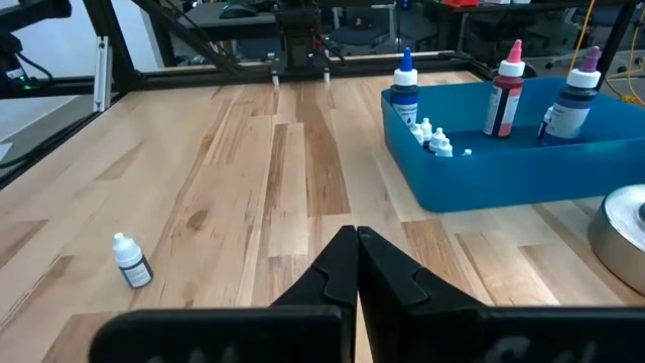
Query: The gripper needs to line up with the blue bin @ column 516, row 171; what side-to-side move does that take?
[A] 16.1 centimetres left [B] 16.1 centimetres right
Result: [B] 16.1 centimetres right
Query: Left of the end effector or right of it, where's the white cap @ column 128, row 255?
[A] left [B] right
Result: [A] left
